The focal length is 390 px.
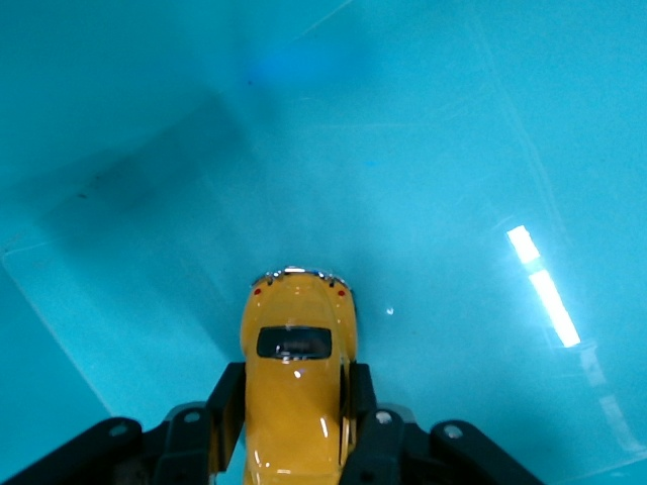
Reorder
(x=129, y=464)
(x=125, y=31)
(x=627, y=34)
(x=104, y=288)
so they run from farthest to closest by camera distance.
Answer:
(x=104, y=288)
(x=125, y=31)
(x=627, y=34)
(x=129, y=464)

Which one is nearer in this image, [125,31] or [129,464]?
[129,464]

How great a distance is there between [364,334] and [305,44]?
11.6 centimetres

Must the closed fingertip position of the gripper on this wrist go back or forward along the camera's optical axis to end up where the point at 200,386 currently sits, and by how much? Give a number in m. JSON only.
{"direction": "forward", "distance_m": 0.019}

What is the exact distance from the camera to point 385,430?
0.360 feet

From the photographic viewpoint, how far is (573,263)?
5.85 inches

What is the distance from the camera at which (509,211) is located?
0.146 m

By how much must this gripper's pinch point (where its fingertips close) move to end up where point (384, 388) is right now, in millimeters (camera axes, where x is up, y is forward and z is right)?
(-3, 4, 36)

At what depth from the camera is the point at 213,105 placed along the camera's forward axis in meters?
0.153

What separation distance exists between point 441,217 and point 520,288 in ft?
0.141

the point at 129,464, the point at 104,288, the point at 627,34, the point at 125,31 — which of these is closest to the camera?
the point at 129,464

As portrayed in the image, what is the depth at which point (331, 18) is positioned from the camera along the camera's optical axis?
0.140m

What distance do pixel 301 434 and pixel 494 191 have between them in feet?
0.370

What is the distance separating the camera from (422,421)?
17.2cm

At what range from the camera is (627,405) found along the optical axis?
0.159 meters

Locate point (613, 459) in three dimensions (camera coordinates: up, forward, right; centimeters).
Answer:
(-9.1, 16.4, 12.1)

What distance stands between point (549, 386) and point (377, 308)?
7.8 centimetres

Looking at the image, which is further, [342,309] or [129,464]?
[342,309]

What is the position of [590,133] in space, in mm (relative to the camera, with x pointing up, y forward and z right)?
(39, 135, 93)

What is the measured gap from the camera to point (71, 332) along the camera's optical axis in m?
0.185

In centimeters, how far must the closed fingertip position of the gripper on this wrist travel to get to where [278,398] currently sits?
2.6

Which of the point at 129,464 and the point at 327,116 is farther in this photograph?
the point at 327,116

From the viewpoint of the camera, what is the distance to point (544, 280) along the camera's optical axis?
152 millimetres

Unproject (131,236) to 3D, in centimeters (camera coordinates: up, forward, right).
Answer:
(0.3, 16.9, -8.4)

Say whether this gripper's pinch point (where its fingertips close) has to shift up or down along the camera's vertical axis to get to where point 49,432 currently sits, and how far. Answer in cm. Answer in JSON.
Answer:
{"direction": "down", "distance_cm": 2.2}

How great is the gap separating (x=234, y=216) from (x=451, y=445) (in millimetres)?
113

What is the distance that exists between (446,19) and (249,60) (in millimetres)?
72
